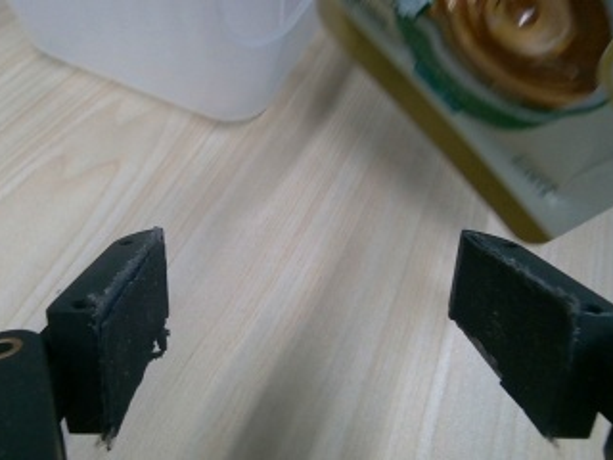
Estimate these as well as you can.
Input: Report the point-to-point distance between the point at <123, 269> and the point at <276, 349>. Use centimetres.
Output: Around 8.2 cm, point to point.
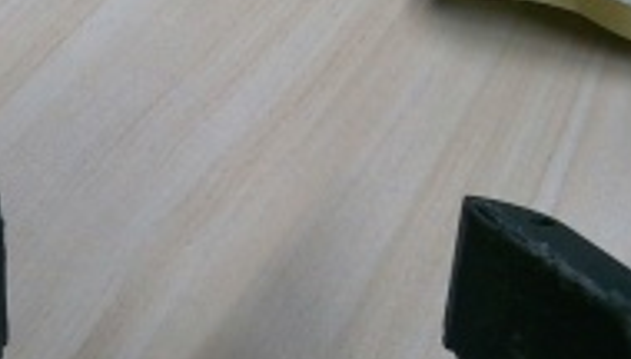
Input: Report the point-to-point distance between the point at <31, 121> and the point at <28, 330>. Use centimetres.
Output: Around 4.5 cm, point to point.
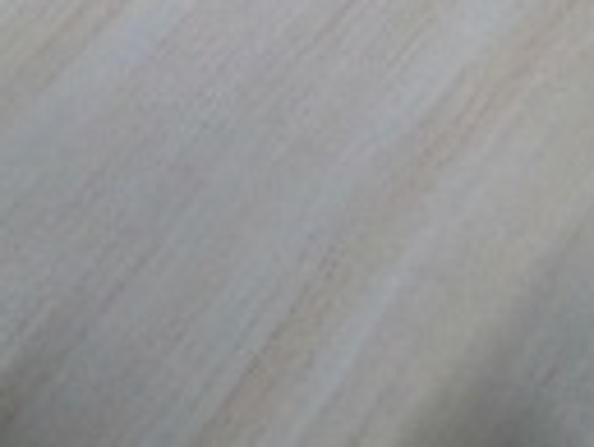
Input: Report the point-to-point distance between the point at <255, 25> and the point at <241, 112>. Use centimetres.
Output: Around 1.4 cm, point to point.
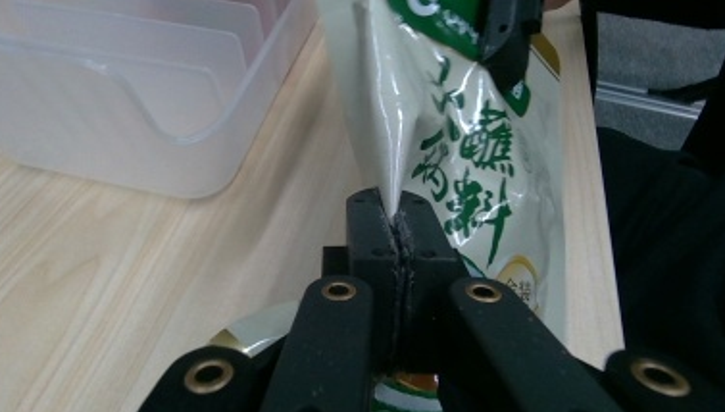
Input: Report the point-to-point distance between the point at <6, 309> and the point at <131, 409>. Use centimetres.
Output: Around 7.5 cm, point to point.
